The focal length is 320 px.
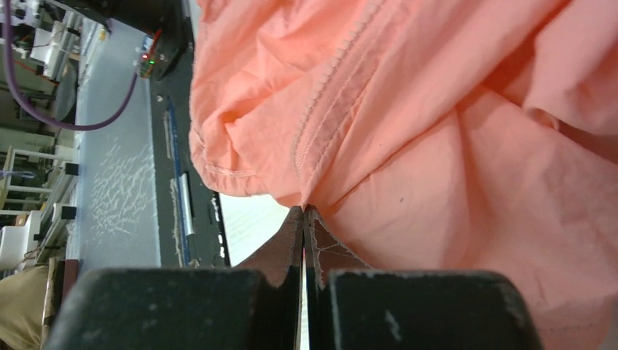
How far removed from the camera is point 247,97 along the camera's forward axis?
23.7 centimetres

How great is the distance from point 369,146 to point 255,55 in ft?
0.569

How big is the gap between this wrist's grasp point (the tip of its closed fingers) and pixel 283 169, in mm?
52

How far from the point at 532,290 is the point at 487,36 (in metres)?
0.093

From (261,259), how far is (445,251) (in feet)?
0.283

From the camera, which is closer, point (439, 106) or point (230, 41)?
point (439, 106)

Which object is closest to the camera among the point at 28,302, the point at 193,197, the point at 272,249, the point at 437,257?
the point at 272,249

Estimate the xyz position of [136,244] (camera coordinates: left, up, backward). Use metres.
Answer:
(0.218, -0.087, -0.399)

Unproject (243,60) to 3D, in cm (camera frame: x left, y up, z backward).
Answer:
(5.8, 10.4, -28.1)

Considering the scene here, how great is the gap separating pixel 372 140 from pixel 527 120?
0.193 ft

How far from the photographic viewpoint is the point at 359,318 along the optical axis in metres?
0.031

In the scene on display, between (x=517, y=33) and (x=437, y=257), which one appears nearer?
(x=517, y=33)

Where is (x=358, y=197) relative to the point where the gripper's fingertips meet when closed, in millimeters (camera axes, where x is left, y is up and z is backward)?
(-26, 6, -4)

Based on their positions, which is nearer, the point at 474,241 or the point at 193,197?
the point at 474,241

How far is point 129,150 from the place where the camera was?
473 mm

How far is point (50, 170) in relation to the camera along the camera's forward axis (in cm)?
415.0

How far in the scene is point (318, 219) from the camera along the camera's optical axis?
12.1 centimetres

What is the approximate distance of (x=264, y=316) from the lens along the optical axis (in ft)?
0.131

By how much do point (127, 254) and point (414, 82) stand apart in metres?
0.428

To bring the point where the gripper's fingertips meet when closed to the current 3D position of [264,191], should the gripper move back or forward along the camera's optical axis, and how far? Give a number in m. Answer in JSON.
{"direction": "forward", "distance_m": 0.086}

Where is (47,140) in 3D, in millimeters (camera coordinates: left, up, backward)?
(3647, 501, -4382)

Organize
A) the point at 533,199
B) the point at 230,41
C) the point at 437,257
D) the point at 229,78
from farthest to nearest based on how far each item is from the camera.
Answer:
the point at 229,78, the point at 230,41, the point at 437,257, the point at 533,199

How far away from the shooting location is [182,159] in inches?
13.73

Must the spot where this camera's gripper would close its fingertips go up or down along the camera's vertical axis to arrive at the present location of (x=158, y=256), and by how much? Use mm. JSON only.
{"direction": "down", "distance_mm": 73}

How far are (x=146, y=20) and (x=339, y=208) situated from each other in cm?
41.3

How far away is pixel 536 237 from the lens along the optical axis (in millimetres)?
113

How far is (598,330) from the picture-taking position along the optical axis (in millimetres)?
104
